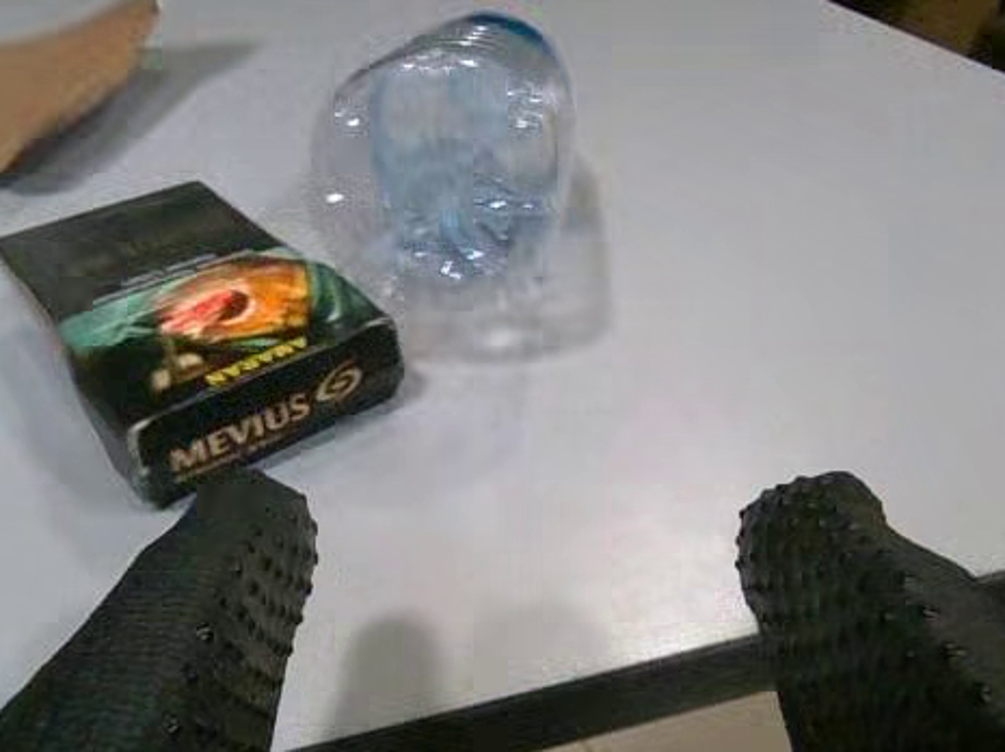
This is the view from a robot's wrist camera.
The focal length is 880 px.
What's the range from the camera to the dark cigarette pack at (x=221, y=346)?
roughly 17.5 centimeters

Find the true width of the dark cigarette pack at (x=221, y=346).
roughly 5.6 centimeters

